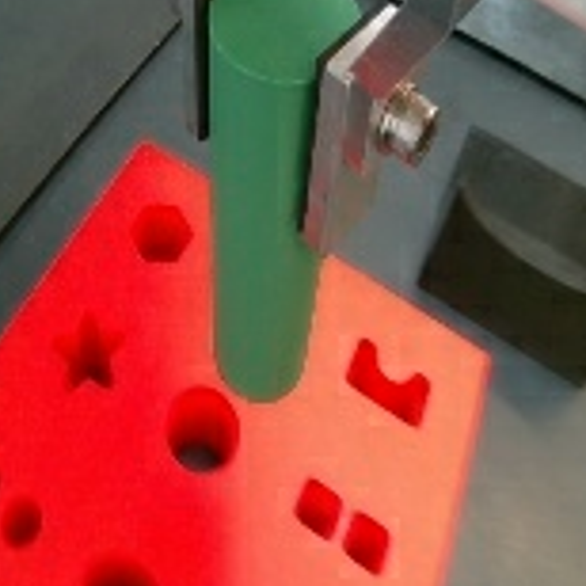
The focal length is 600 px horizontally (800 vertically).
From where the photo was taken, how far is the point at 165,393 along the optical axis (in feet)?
0.96

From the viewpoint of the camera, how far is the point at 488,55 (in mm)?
563

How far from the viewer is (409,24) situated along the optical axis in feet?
0.37

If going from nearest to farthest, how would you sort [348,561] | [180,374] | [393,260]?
[348,561], [180,374], [393,260]

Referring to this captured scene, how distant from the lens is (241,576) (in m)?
0.26

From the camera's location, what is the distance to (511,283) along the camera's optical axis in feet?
1.27

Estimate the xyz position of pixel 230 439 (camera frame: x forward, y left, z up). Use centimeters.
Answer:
(31.1, 3.3, -5.7)

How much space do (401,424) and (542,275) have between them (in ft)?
0.42

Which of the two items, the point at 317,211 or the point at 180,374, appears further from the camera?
the point at 180,374

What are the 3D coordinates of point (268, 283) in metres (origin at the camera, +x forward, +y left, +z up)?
(0.157, 0.007, 0.002)

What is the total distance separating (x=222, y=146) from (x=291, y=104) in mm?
21

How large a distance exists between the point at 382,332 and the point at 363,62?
0.23m

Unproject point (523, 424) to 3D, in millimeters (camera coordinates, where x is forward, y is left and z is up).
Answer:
(390, -144, -62)

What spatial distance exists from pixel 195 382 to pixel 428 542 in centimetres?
12.5

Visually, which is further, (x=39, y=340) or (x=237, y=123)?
(x=39, y=340)

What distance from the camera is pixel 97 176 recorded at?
0.41m

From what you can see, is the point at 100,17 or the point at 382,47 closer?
the point at 382,47

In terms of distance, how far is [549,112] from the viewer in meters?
0.54

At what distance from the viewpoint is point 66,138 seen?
41.0 cm

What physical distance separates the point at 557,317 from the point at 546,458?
2.58 inches

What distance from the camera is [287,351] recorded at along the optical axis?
18.0cm

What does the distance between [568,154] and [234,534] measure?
1.299 ft

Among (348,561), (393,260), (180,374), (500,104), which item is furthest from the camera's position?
(500,104)
